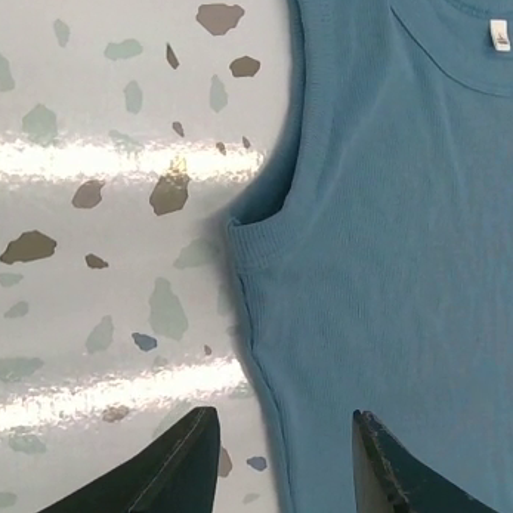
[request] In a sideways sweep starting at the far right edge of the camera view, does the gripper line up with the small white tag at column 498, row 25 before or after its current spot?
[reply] before
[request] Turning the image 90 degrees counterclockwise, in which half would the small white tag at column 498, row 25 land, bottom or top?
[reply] top
